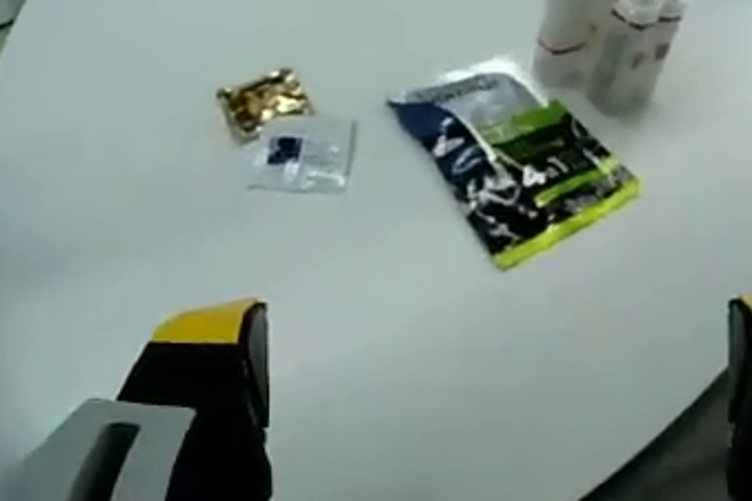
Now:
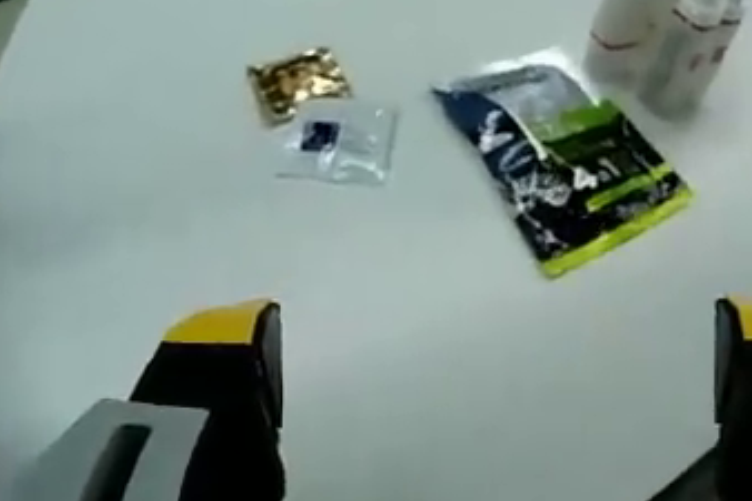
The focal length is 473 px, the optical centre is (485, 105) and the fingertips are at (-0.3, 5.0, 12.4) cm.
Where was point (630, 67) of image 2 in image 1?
[577, 69]
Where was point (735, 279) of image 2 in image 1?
[692, 264]
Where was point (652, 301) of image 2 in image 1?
[607, 290]
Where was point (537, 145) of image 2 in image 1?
[487, 148]
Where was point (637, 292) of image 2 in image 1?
[589, 280]
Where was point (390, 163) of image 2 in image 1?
[350, 172]
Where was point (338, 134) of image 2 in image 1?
[301, 148]
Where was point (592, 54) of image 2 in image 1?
[540, 59]
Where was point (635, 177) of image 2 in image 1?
[582, 172]
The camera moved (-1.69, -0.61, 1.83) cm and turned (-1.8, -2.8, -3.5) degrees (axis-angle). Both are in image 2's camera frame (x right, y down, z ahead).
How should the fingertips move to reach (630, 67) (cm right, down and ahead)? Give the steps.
In image 1: (577, 69)
Lens distortion: too large to triangulate
Depth by eye ≈ 35.3 cm
Right of the camera ≈ 11.2 cm
Down from the camera ≈ -2.9 cm
From the fingertips = (right, down, depth) - fingertips = (11.2, -2.9, 35.3) - (-0.3, 5.0, 12.4) = (11.5, -7.9, 22.9) cm
Would the fingertips close on that exact spot? no
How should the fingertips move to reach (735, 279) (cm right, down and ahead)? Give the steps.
In image 1: (692, 264)
Lens distortion: too large to triangulate
Depth by eye ≈ 24.0 cm
Right of the camera ≈ 14.9 cm
Down from the camera ≈ 10.4 cm
From the fingertips = (right, down, depth) - fingertips = (14.9, 10.4, 24.0) - (-0.3, 5.0, 12.4) = (15.2, 5.4, 11.6) cm
Would the fingertips close on that exact spot? no
